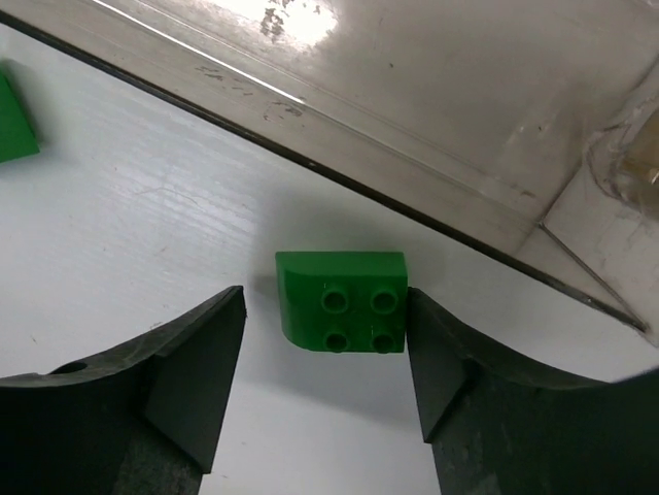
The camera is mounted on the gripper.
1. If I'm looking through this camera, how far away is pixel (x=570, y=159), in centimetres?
13.1 centimetres, roughly.
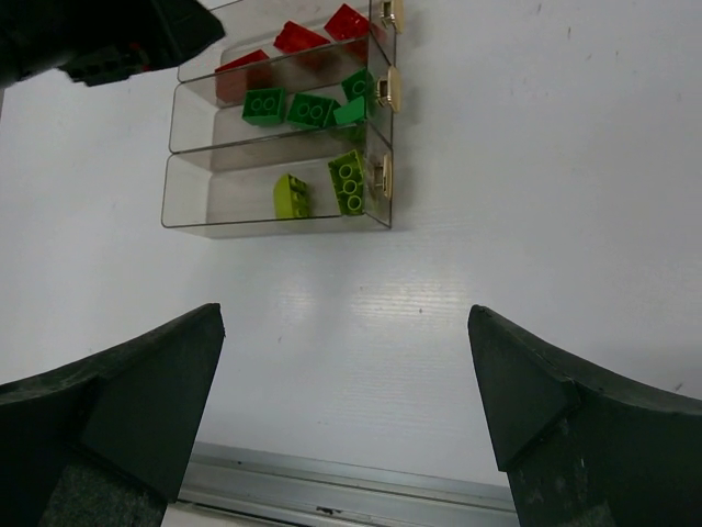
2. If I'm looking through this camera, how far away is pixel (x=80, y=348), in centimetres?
54.1 centimetres, roughly.
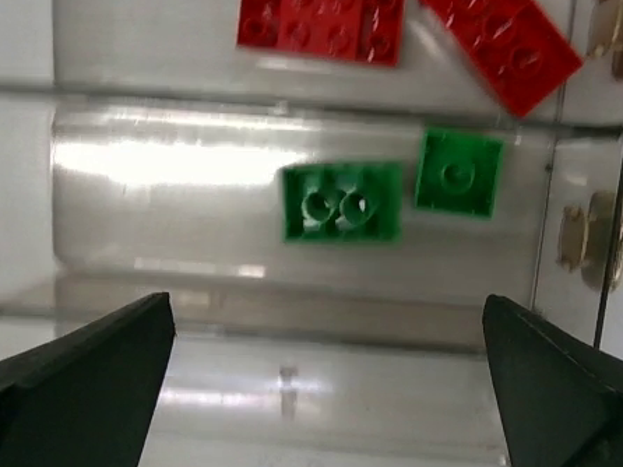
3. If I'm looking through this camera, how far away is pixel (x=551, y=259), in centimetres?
23.8 centimetres, roughly.
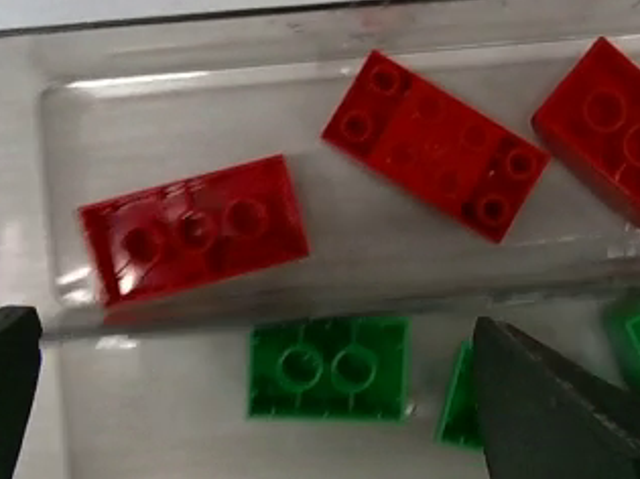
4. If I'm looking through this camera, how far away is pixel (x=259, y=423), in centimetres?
26.1 centimetres, roughly.
